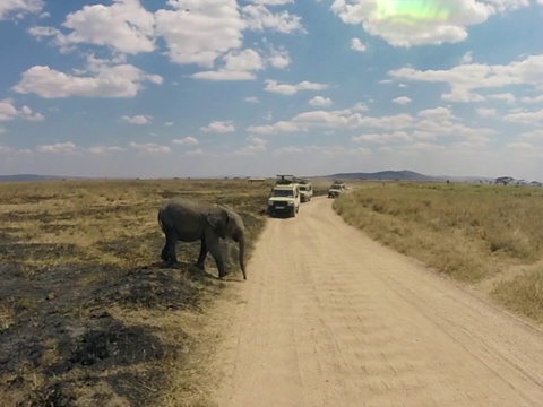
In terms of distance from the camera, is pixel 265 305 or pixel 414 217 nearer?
pixel 265 305

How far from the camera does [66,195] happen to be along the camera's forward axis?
54190mm

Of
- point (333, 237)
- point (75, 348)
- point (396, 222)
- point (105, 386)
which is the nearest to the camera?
point (105, 386)

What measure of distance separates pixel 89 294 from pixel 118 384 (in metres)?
5.45

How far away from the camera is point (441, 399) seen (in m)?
6.78

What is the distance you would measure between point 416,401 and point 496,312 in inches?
217

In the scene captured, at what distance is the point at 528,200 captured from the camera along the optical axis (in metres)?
48.3

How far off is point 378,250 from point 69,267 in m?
12.4

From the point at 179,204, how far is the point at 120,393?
783 cm

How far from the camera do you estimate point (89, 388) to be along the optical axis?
6.49 metres

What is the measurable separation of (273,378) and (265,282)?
6693 millimetres

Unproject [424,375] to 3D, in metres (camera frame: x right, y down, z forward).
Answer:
(2.49, 2.80, 7.58)

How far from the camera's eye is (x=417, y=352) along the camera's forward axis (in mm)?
8601

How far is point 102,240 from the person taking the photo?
2087 cm

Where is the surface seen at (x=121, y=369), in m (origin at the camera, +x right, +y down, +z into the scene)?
(-2.35, 2.60, 7.23)

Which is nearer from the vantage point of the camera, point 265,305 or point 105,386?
point 105,386

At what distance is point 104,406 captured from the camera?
6.08m

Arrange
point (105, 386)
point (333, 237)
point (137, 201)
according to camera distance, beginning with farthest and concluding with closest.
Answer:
point (137, 201), point (333, 237), point (105, 386)

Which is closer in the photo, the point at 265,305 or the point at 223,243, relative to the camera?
the point at 265,305

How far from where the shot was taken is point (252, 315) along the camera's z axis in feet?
35.0

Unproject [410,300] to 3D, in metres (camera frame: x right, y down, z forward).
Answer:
(3.63, 2.54, 12.22)

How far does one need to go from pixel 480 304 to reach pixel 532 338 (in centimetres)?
252

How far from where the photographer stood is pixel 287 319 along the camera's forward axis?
10524 mm
